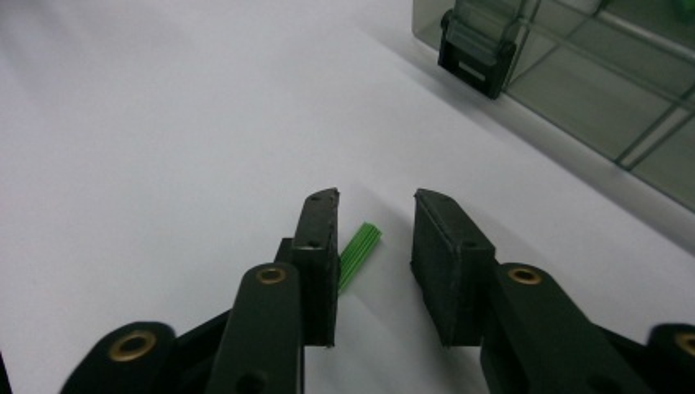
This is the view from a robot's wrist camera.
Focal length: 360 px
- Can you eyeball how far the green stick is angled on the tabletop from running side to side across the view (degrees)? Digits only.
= 54
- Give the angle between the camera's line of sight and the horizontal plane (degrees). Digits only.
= 62
